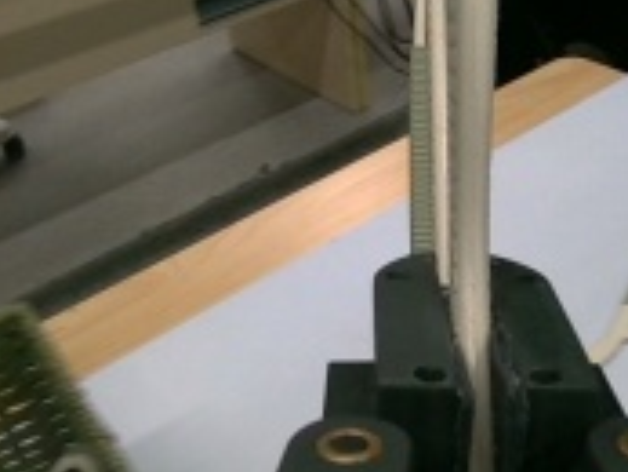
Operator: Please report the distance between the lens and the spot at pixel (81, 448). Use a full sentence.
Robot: The estimated depth of the spot at pixel (81, 448) from the camera is 41.3 cm.
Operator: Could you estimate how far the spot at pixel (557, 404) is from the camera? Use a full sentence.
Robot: The spot at pixel (557, 404) is at a depth of 7.6 cm.
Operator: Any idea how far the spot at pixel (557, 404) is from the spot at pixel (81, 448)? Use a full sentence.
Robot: The actual distance between the spot at pixel (557, 404) and the spot at pixel (81, 448) is close to 37.9 cm.
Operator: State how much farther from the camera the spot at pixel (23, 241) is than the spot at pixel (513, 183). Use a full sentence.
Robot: Along the optical axis, the spot at pixel (23, 241) lies beyond the spot at pixel (513, 183) by 104.4 cm.
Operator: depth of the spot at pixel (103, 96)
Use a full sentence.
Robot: The estimated depth of the spot at pixel (103, 96) from the camera is 215.5 cm.
